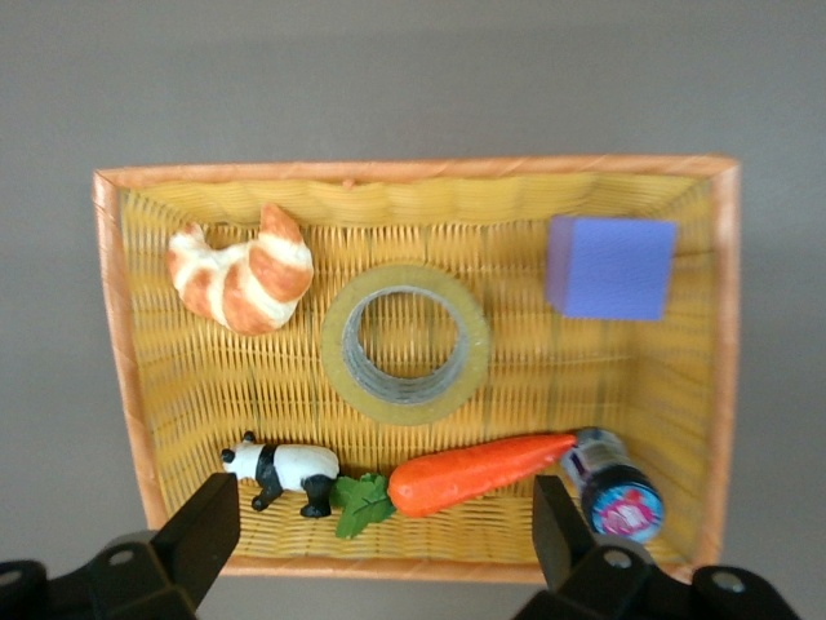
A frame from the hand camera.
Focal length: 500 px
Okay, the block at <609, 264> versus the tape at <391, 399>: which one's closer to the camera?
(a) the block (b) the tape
a

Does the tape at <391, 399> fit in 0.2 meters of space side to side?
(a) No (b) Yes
b

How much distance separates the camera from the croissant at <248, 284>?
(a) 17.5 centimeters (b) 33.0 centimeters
b

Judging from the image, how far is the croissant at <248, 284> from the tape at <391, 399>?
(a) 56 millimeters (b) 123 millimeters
b

